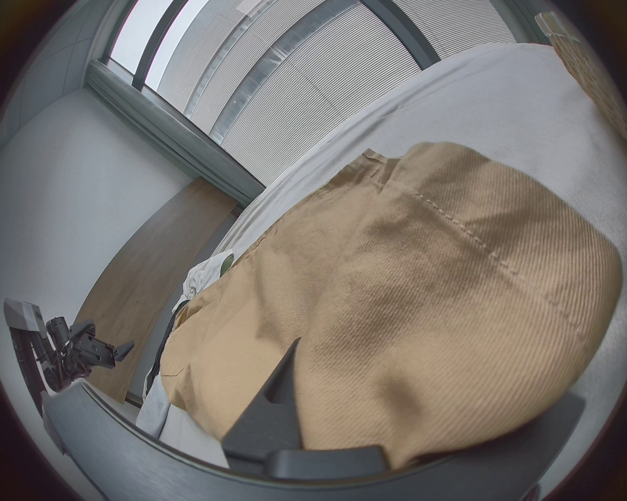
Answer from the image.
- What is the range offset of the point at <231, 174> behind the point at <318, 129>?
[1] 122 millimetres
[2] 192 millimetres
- 2
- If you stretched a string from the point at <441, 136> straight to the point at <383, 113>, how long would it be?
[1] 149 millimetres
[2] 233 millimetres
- 2
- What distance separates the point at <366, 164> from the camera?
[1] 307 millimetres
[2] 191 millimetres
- 2
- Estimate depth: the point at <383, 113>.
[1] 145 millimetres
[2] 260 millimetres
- 2
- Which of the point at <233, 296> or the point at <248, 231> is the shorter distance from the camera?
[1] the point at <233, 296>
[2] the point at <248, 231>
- 1
